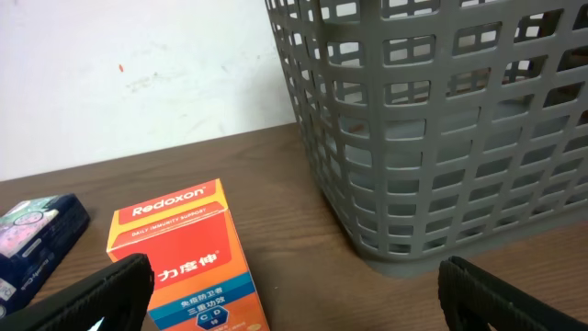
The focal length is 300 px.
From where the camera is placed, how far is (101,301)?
72 millimetres

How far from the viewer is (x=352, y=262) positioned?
11.97 inches

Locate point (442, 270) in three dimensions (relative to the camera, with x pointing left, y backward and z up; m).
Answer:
(-0.046, -0.093, -0.033)

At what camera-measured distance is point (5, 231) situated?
0.339m

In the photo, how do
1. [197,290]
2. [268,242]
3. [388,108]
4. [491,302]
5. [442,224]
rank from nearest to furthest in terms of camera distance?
[491,302], [388,108], [197,290], [442,224], [268,242]

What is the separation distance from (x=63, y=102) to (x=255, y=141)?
0.359 metres

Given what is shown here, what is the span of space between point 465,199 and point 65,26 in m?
0.629

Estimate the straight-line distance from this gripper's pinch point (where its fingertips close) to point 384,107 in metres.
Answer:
0.114

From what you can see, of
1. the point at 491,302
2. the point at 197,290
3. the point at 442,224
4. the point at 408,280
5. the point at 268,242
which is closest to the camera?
the point at 491,302

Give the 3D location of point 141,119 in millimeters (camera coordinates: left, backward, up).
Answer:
(304, -585, 91)

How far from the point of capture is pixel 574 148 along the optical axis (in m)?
0.234

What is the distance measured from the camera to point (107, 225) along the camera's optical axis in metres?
0.418

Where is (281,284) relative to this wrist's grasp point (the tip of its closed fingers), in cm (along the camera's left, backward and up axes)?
(1.4, -19.8, -8.3)

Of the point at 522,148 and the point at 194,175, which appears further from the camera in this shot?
the point at 194,175

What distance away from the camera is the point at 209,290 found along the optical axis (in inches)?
7.71

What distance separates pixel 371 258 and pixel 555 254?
0.555 ft

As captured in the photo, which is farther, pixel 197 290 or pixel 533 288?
pixel 533 288

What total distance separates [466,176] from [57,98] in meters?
0.662

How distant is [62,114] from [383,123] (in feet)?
2.046

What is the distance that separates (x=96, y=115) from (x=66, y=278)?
1.111 feet

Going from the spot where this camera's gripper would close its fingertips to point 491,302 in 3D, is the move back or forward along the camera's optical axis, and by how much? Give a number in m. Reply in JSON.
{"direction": "back", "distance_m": 0.025}

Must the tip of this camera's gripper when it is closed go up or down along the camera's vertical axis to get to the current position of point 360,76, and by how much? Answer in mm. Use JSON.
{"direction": "up", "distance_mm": 84}

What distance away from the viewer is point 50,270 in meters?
0.348

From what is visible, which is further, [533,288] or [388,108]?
[533,288]

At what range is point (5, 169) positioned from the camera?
1.935ft

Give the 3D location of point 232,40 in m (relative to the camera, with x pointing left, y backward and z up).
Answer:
(0.116, -0.542, 0.228)

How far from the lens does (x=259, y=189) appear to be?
0.440m
